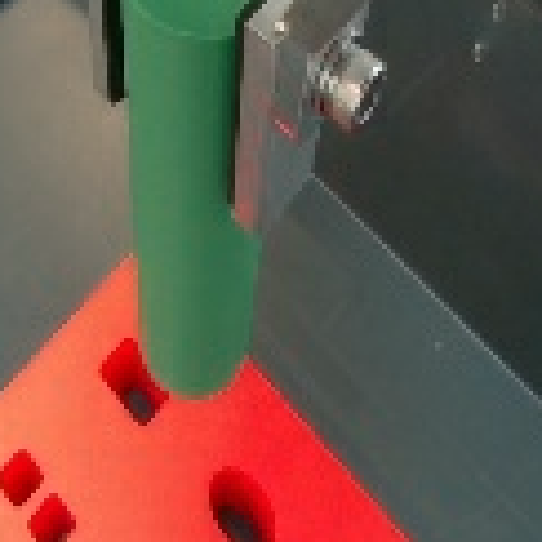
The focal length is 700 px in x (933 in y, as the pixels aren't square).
Give a pixel on the peg, and its distance along the optical axis in mm. column 188, row 233, 147 mm
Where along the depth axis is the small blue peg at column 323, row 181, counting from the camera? Not in view
